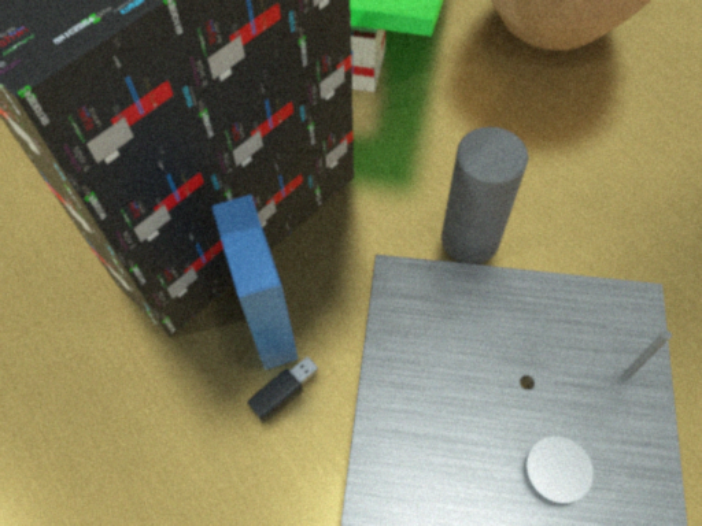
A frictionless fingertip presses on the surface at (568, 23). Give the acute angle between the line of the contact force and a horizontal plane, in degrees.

23

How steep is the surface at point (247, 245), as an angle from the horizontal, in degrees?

0

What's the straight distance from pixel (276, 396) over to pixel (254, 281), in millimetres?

77

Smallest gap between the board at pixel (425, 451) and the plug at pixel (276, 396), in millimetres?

21

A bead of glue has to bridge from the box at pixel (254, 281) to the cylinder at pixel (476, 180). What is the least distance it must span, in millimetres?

96

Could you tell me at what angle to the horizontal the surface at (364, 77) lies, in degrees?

90

